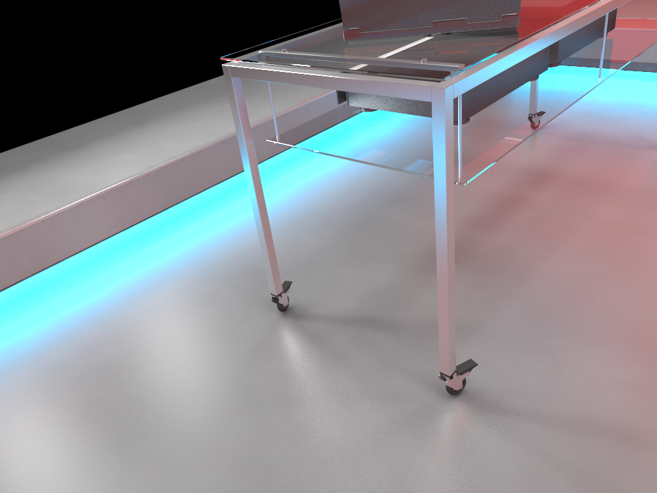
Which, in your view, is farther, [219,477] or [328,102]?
[328,102]

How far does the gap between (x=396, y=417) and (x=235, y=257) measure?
2.79 ft

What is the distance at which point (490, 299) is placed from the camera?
1500 mm

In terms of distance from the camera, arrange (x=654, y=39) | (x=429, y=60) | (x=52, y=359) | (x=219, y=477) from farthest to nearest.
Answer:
1. (x=654, y=39)
2. (x=52, y=359)
3. (x=219, y=477)
4. (x=429, y=60)

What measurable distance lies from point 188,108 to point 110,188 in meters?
0.83

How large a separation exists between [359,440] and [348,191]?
118 cm

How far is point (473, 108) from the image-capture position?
1266 millimetres

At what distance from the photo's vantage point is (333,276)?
168 centimetres

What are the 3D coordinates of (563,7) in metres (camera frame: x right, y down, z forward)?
(0.50, -0.51, 1.22)

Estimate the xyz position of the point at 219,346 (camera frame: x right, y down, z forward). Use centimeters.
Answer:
(-28, 26, 147)

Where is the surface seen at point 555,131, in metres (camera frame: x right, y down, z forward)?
(0.97, -0.49, 2.43)

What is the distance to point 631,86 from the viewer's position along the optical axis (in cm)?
280

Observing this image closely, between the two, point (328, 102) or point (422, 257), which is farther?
point (328, 102)

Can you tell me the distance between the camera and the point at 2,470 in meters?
1.20

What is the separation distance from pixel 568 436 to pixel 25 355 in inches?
53.4

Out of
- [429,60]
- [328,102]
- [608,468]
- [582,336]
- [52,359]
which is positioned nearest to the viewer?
[429,60]

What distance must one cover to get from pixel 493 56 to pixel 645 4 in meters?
2.87

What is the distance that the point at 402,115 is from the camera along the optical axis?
1.38m

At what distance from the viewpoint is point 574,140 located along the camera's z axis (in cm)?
232

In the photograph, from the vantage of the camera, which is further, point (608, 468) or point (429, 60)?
point (608, 468)

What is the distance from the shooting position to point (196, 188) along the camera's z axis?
2076mm

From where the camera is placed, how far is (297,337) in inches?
57.5

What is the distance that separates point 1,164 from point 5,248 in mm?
703
